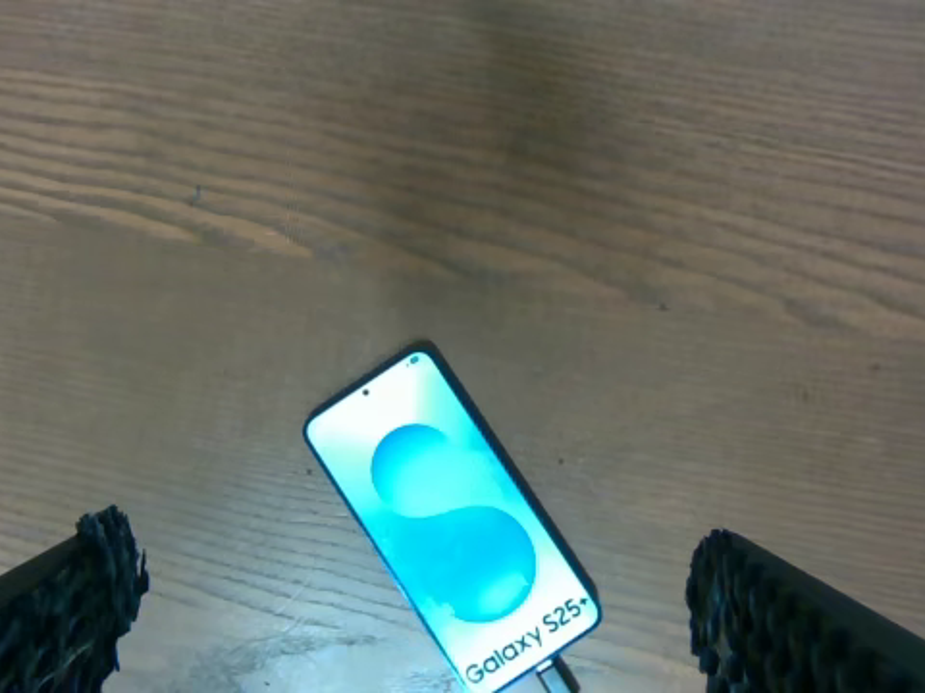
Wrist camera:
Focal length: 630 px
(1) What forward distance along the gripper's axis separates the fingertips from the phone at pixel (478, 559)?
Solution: Something like 6.0 in.
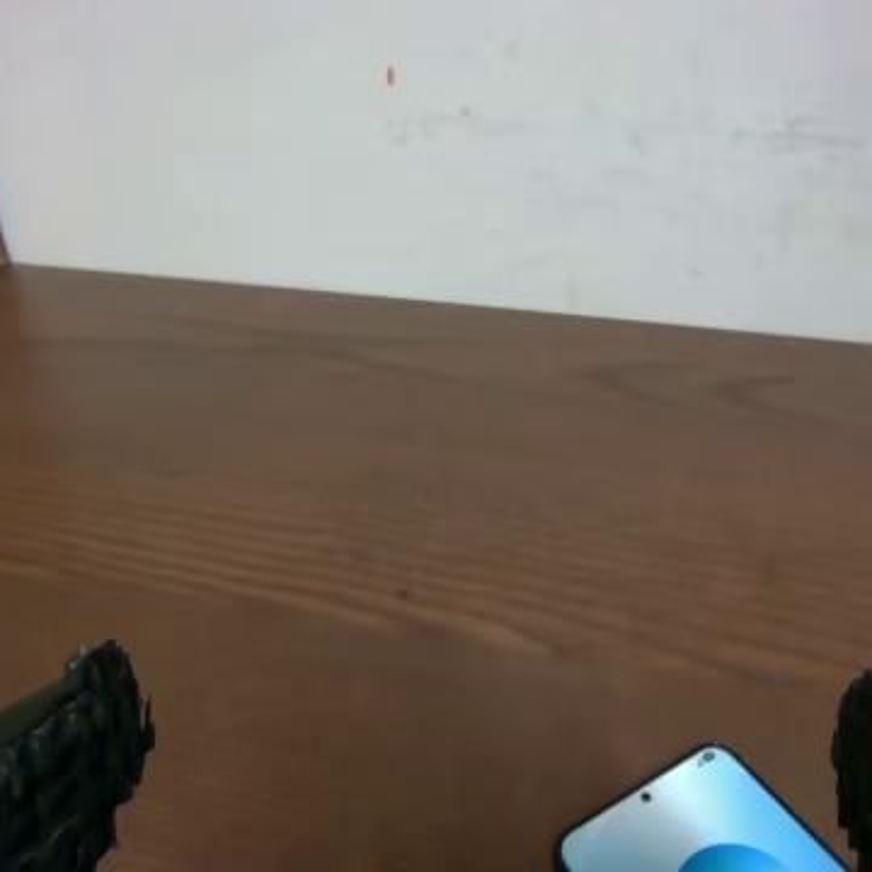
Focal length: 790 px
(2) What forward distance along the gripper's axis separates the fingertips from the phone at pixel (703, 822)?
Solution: Something like 3.9 in.
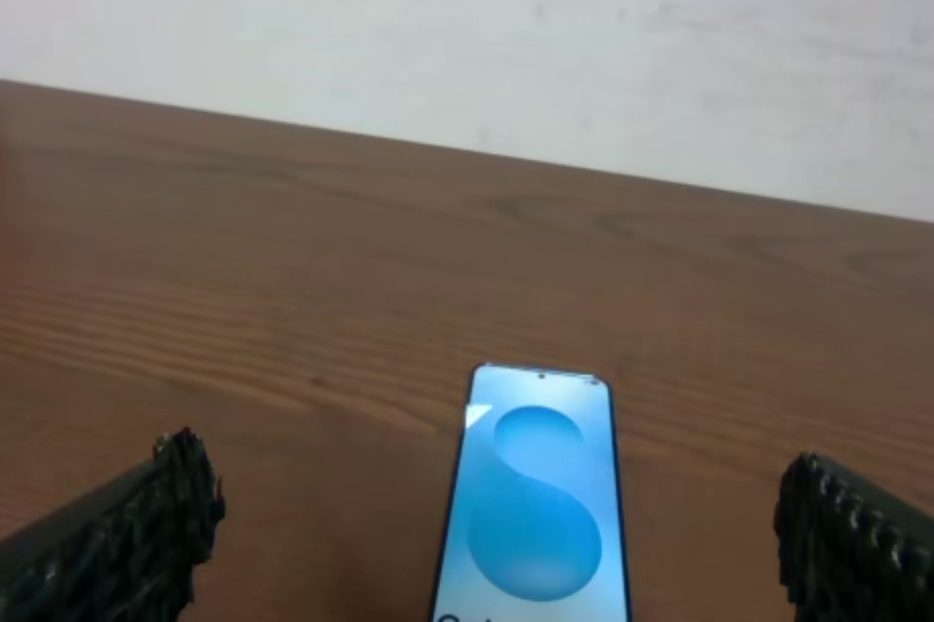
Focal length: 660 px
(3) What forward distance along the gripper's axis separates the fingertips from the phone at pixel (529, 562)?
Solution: Something like 4.3 in.
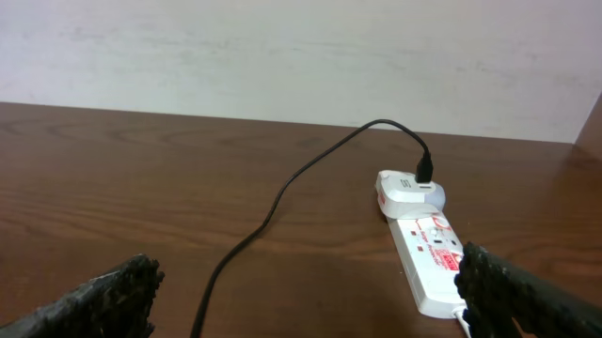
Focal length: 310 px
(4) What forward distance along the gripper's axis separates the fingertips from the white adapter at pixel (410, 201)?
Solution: Something like 8.4 in.
